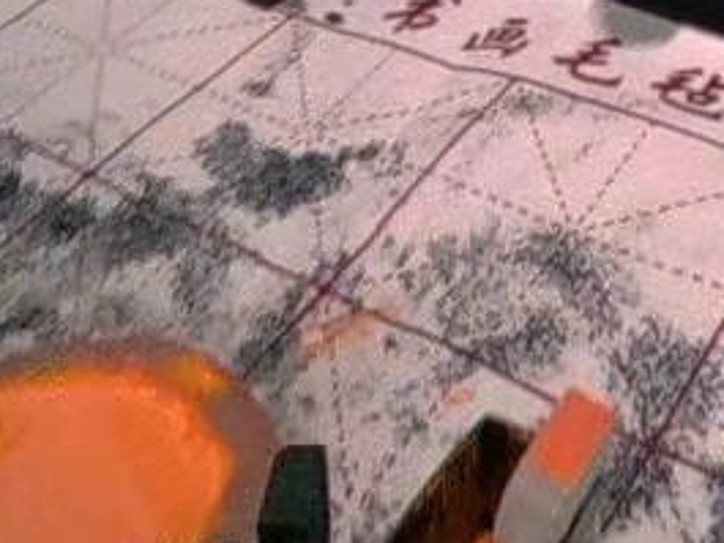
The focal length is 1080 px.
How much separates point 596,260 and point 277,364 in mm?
88

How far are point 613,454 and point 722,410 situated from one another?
28 mm

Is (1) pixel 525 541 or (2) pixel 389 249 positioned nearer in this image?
(1) pixel 525 541

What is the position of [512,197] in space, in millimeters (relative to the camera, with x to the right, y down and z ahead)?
(44, -21, 308)

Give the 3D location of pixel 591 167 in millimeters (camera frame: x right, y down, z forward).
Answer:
(67, -30, 310)

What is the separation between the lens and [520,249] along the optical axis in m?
0.296

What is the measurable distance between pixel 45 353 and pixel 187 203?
0.068m

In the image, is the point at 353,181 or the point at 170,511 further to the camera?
the point at 353,181

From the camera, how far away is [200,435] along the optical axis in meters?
0.256

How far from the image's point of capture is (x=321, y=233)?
0.316m

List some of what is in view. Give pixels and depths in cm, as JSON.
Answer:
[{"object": "block", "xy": [545, 511], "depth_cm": 16.8}, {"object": "dish", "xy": [50, 517], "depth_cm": 25.1}]

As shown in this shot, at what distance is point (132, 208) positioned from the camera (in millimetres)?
339

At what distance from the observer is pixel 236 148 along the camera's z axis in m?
0.350

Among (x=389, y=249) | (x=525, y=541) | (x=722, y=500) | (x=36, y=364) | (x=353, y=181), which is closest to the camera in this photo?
(x=525, y=541)

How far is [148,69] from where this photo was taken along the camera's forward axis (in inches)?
15.31

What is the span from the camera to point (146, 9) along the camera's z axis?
417 millimetres

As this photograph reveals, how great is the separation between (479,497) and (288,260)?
0.358 feet

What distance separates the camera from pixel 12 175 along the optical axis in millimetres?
360
